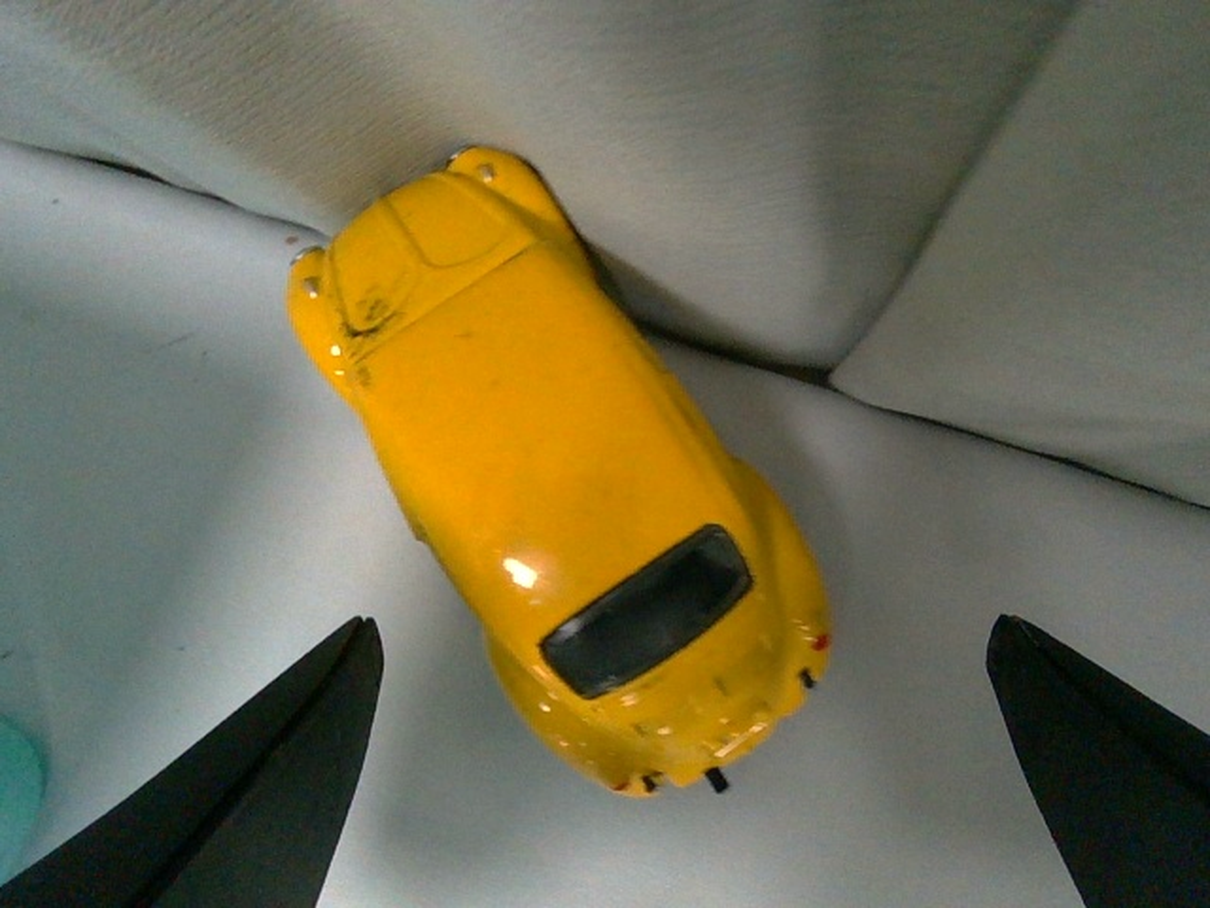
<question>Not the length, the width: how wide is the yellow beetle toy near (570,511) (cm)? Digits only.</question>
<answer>3.8</answer>
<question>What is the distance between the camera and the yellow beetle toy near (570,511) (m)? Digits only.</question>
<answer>0.089</answer>
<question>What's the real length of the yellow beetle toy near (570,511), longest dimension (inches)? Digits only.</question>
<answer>3.6</answer>
